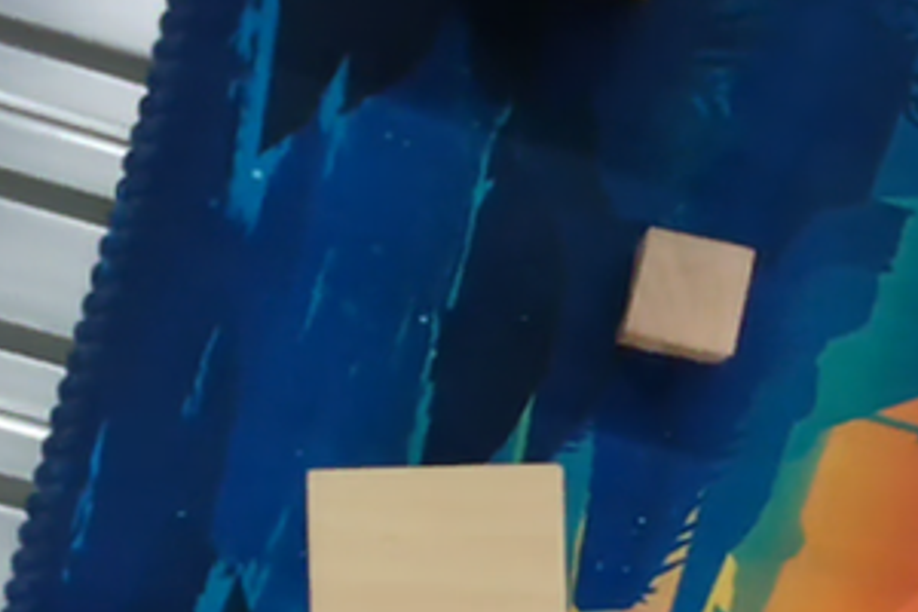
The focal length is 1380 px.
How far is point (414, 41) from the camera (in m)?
0.388
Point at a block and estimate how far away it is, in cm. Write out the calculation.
Pixel: (432, 537)
Edge pixels: (311, 595), (565, 587)
Apparent size = √((565 - 311)² + (595 - 587)²) = 254 px
Actual size ≈ 6.0 cm
Distance from the camera = focal length × actual size / apparent size = 1380 × 6.0 / 254 = 32.6 cm
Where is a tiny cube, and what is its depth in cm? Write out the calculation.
Pixel: (690, 273)
Edge pixels: (675, 353), (699, 236)
Apparent size = √((699 - 675)² + (353 - 236)²) = 119 px
Actual size ≈ 3.2 cm
Distance from the camera = focal length × actual size / apparent size = 1380 × 3.2 / 119 = 37.1 cm
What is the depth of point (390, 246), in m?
0.387
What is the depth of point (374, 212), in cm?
38.7
